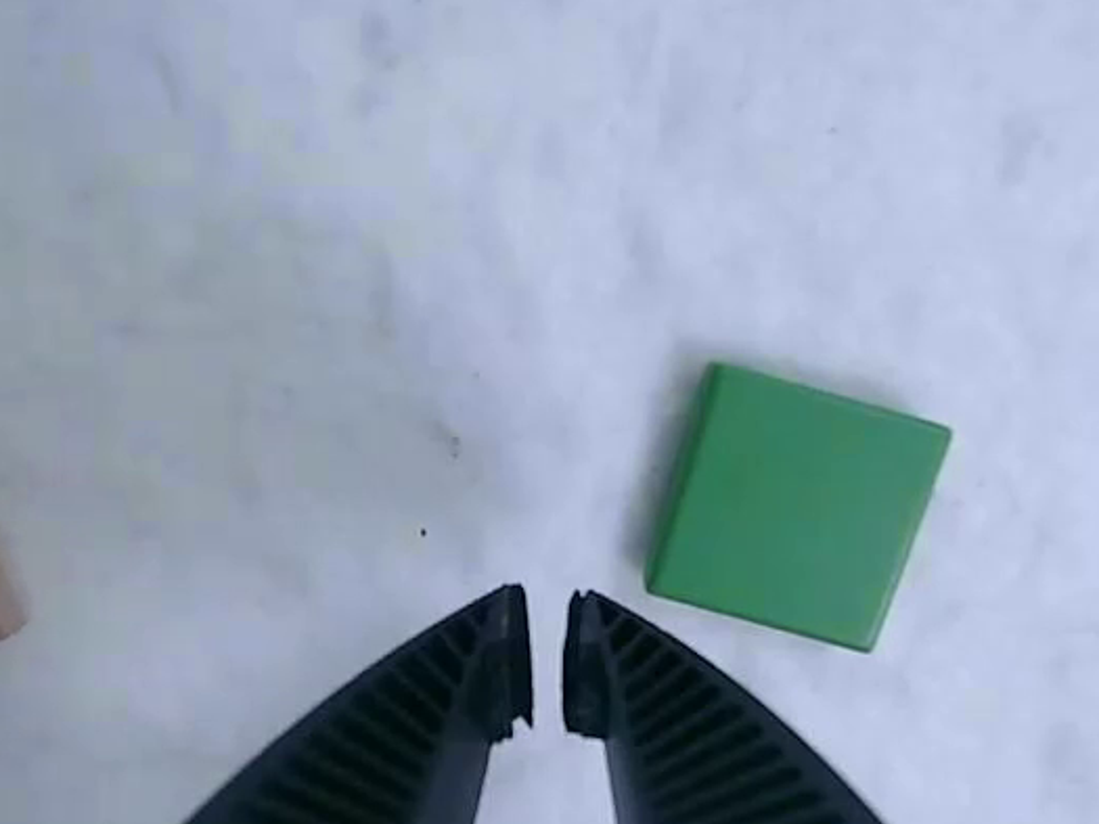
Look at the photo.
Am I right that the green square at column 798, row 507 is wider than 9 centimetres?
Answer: No
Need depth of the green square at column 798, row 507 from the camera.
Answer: Approximately 138 millimetres
